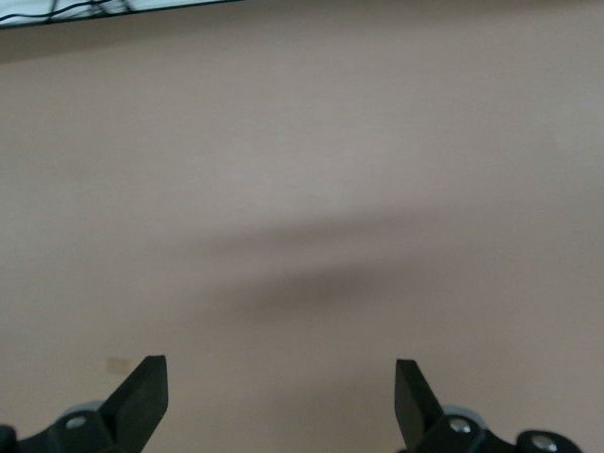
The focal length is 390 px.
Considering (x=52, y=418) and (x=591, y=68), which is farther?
(x=52, y=418)

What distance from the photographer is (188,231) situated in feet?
1.717

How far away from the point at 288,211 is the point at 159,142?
0.194 m

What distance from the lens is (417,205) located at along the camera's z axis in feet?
1.696

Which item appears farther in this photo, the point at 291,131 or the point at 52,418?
the point at 52,418

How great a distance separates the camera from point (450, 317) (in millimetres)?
528

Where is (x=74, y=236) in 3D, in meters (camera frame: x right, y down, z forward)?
(-0.305, 0.014, 0.526)

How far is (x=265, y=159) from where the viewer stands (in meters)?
0.515

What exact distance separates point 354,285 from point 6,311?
47.7cm

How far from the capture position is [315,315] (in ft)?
1.738

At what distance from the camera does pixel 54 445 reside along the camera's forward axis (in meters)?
0.098

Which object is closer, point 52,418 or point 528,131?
point 528,131

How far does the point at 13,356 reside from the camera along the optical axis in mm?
541

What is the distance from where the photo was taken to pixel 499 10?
495mm

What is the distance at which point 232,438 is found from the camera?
21.48 inches

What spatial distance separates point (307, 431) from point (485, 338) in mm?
280

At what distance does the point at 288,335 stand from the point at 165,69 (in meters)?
0.390

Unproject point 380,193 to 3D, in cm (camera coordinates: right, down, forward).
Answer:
(10.4, -4.4, 51.6)

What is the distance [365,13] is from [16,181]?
1.674ft

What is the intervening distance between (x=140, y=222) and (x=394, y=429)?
17.79 inches

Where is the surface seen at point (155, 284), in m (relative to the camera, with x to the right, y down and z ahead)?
(-0.199, 0.079, 0.530)
